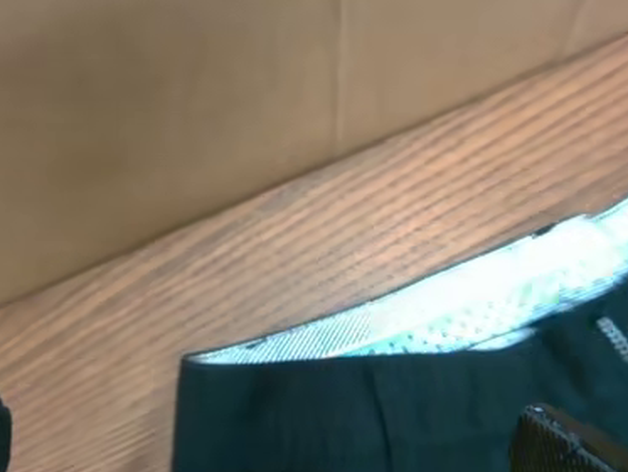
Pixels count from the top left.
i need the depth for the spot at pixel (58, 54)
0.180 metres
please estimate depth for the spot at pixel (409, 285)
0.284 metres
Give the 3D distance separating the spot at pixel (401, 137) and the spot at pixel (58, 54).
0.198 metres
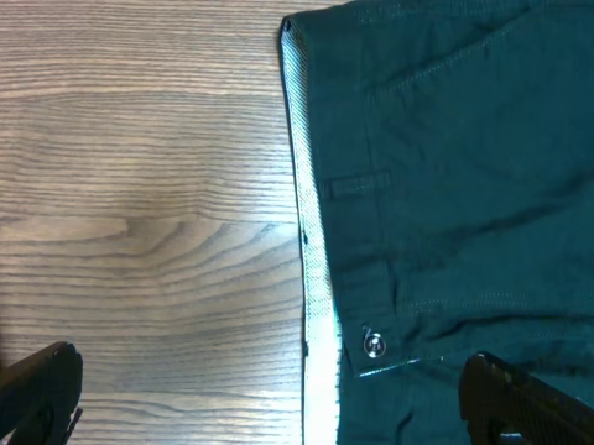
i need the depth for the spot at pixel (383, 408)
0.291 metres
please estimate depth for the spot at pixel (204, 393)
0.282 metres
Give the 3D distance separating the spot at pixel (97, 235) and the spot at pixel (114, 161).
0.053 metres
